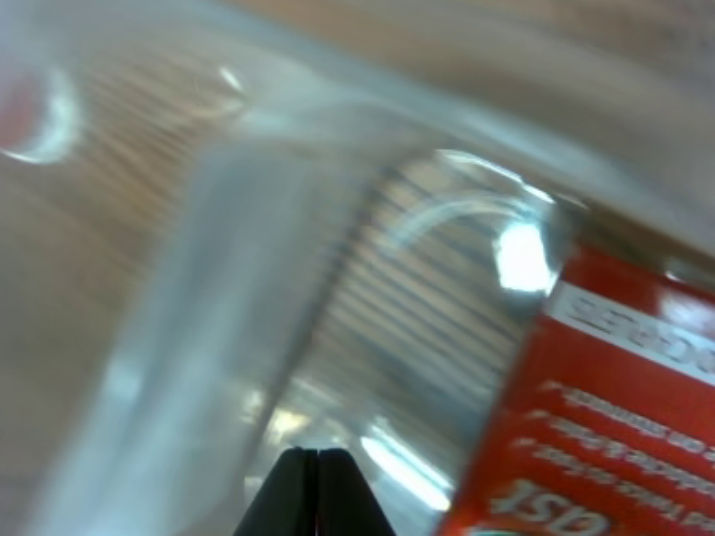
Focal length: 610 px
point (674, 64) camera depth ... 4.5 inches
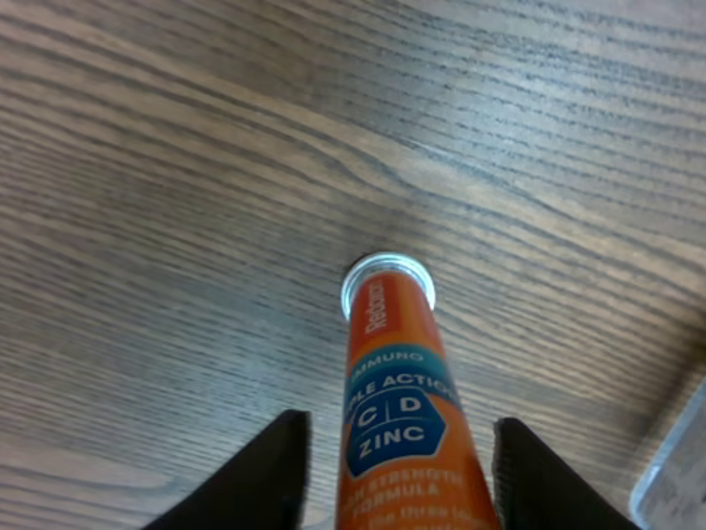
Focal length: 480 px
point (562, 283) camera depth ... 6.9 inches
